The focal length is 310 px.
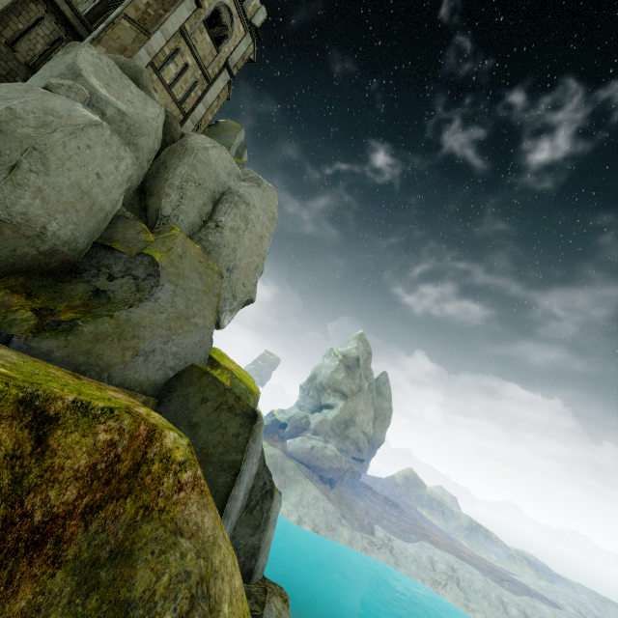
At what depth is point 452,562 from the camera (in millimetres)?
38750

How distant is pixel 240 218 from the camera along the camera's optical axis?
61.4ft

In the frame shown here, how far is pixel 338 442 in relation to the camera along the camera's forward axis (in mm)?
51375

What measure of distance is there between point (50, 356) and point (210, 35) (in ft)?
77.9

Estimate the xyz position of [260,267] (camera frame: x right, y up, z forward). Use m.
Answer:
(-3.35, 2.82, 21.22)

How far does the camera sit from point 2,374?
546 centimetres

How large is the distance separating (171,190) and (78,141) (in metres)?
5.86

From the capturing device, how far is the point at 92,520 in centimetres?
534

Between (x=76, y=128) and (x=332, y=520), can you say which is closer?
(x=76, y=128)

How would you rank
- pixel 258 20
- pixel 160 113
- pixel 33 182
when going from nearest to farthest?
1. pixel 33 182
2. pixel 160 113
3. pixel 258 20

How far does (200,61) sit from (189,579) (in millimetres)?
27038

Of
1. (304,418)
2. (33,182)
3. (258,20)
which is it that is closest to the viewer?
(33,182)

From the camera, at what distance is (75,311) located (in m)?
10.0

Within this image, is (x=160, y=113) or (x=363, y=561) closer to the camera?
(x=160, y=113)

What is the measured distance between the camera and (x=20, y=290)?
9.62 m

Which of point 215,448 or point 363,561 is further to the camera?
point 363,561

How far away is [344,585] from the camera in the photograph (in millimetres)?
30547

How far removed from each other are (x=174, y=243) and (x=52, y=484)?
31.1 feet

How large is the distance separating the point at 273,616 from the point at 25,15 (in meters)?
27.4

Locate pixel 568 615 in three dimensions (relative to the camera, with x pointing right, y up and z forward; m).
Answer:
(30.99, -36.65, 36.94)

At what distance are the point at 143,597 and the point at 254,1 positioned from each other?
35603 mm

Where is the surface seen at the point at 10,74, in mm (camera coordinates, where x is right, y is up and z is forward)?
(-14372, 11261, 14859)

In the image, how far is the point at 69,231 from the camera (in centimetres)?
1038
